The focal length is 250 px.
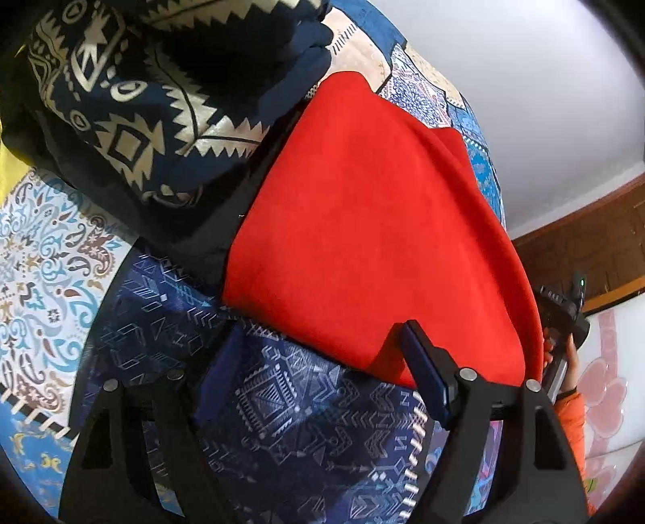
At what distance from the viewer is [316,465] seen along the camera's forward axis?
0.281ft

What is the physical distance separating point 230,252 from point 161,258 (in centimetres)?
5.5

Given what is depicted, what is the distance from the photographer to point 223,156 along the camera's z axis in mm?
70

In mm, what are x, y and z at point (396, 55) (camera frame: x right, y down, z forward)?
(146, -409, 354)

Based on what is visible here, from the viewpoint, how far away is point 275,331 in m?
0.118

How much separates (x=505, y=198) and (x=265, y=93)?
2027mm

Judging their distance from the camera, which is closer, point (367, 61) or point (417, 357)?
point (417, 357)

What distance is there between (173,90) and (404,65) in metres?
0.512

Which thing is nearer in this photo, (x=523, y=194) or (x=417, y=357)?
(x=417, y=357)

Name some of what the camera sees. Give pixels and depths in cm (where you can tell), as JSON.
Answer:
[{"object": "orange sleeve", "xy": [567, 403]}, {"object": "patchwork bed cover", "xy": [281, 403], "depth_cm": 10.0}, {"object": "large red garment", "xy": [363, 225], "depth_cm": 12.6}]

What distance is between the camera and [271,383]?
10.3 centimetres

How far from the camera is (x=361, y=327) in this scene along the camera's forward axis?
11.1cm

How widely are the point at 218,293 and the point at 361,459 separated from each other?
12.0 cm

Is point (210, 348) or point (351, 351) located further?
point (351, 351)

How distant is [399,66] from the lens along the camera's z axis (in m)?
0.362

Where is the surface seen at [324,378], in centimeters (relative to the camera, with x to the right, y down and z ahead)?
(0.1, 5.9, 11.3)

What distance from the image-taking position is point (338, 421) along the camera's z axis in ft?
0.334

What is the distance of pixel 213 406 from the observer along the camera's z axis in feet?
0.218
